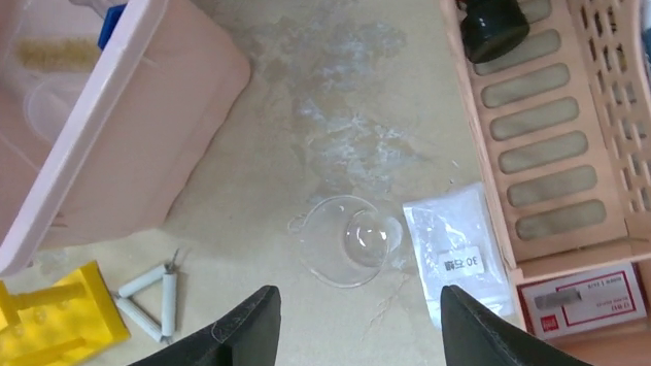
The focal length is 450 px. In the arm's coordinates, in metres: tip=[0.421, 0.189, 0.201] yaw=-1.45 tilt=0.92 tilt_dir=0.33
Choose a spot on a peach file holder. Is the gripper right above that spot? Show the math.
Peach file holder: at (615, 190)
Spot straight below the gripper: (429, 268)
Error right in the picture ≈ 0.122 m
Error up in the picture ≈ 0.053 m
Picture right, in the arm's axes = (cos(yaw), sin(yaw)) = (cos(-1.45), sin(-1.45)) = (0.121, -0.993)
Picture up, in the arm's axes = (-sin(yaw), cos(yaw)) = (0.993, 0.121)
Move = error right × picture right + error up × picture up = 0.122 × (0.121, -0.993) + 0.053 × (0.993, 0.121) = (0.067, -0.115) m
New position = tip + move = (0.421, 0.189) + (0.067, -0.115) = (0.488, 0.074) m
Length of the move = √(0.067² + (-0.115)²) = 0.133 m
Lined up (within 0.02 m)? 0.133 ≥ 0.02, so no
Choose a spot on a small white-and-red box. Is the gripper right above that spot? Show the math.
Small white-and-red box: at (591, 300)
Spot straight below the gripper: (429, 268)
Error right in the picture ≈ 0.106 m
Error up in the picture ≈ -0.019 m
Picture right, in the arm's axes = (cos(yaw), sin(yaw)) = (cos(-1.45), sin(-1.45)) = (0.121, -0.993)
Picture up, in the arm's axes = (-sin(yaw), cos(yaw)) = (0.993, 0.121)
Move = error right × picture right + error up × picture up = 0.106 × (0.121, -0.993) + (-0.019) × (0.993, 0.121) = (-0.006, -0.108) m
New position = tip + move = (0.421, 0.189) + (-0.006, -0.108) = (0.415, 0.081) m
Length of the move = √((-0.006)² + (-0.108)²) = 0.108 m
Lined up (within 0.02 m)? 0.108 ≥ 0.02, so no
